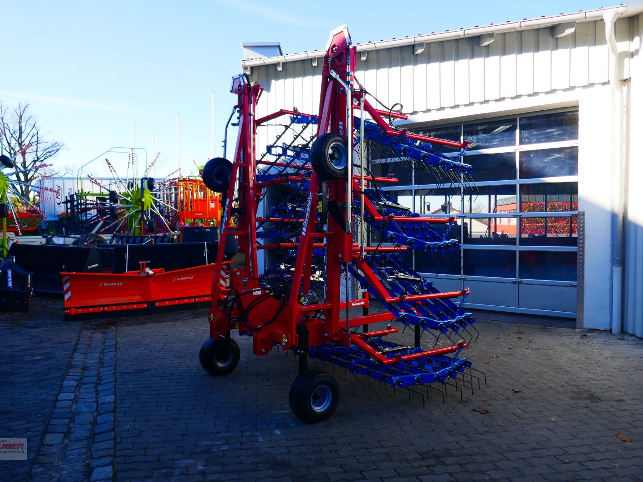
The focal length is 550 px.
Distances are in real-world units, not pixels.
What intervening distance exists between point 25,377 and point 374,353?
4.30 metres

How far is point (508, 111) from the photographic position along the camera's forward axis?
9.92 meters

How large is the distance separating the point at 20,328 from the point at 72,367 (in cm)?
325

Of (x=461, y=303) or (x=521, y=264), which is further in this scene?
(x=521, y=264)

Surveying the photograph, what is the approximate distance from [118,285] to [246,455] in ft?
23.8

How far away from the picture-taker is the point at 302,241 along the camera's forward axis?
18.2ft

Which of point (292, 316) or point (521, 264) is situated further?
point (521, 264)

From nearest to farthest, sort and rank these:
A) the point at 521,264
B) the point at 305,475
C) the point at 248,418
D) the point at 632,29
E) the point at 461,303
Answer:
the point at 305,475
the point at 248,418
the point at 461,303
the point at 632,29
the point at 521,264

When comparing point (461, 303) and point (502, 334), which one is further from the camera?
point (502, 334)

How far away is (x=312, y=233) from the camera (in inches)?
220

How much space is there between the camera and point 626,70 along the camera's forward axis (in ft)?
27.9

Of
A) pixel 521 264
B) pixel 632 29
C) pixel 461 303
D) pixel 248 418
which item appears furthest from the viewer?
pixel 521 264

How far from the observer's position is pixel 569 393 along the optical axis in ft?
19.3

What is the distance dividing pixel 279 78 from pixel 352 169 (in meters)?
7.79

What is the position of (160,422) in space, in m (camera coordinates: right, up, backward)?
(-1.52, -1.71, -5.16)

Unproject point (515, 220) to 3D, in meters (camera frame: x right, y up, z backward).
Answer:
(3.57, 0.38, -10.03)

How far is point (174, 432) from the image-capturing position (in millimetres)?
4907

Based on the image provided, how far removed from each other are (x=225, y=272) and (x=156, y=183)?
989cm

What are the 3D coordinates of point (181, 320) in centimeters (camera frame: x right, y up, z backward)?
(-269, -153, -1049)

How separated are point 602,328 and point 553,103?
12.6 ft

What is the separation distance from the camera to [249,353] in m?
7.86

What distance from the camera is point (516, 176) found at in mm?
10061

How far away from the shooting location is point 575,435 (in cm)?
474
